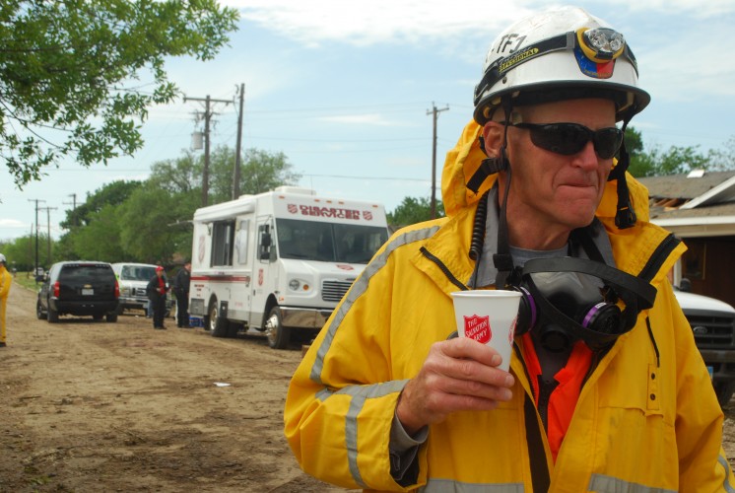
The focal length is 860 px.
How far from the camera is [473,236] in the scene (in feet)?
7.35

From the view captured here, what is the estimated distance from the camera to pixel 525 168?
7.41 ft

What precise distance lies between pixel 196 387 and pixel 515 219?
31.2 ft

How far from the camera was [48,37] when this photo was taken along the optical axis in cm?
649

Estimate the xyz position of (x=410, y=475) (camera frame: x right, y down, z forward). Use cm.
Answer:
(10, 53, 198)

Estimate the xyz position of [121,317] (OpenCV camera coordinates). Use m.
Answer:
(-9.13, 2.65, 31.80)

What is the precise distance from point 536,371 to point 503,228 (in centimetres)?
39

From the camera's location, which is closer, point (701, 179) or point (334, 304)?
point (334, 304)

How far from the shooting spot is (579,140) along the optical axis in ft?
7.22

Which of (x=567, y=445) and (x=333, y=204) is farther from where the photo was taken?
(x=333, y=204)

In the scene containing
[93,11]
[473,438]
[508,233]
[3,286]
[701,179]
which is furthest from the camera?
[701,179]

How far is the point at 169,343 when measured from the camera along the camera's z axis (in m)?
18.2

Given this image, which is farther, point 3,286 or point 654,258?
point 3,286

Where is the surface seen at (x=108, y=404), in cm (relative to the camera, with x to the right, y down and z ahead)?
(-298, 182, 988)

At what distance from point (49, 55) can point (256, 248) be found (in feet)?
39.0

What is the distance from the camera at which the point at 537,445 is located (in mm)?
1993

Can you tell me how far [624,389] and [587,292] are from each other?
0.25 metres

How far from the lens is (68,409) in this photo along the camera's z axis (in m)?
9.55

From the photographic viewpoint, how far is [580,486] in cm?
198

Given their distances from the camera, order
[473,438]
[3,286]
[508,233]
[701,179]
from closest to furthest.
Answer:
[473,438], [508,233], [3,286], [701,179]

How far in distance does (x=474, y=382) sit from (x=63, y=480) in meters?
5.47

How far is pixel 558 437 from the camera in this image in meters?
2.04

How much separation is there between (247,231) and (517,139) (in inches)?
666
